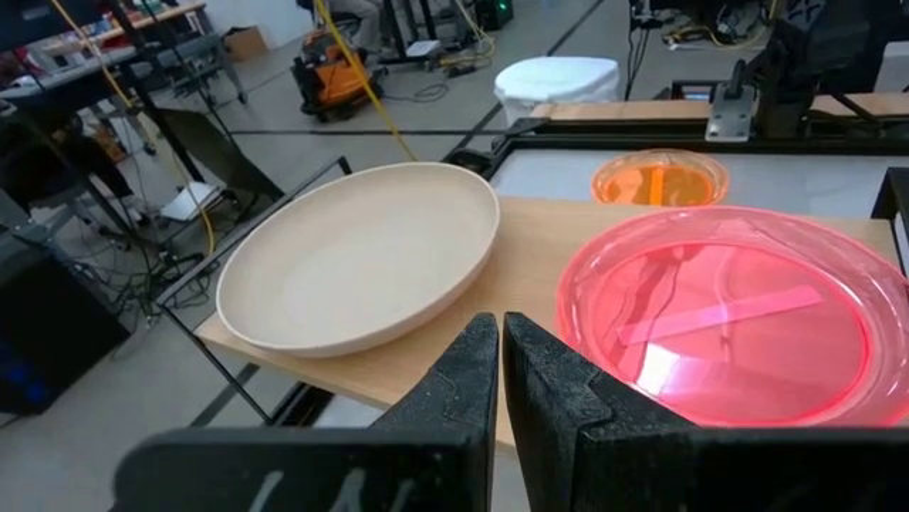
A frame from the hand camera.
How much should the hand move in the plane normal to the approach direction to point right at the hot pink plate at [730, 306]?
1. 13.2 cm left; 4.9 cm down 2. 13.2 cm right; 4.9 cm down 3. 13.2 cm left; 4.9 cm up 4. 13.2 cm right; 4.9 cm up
2
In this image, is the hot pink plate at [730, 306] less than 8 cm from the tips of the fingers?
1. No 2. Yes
1
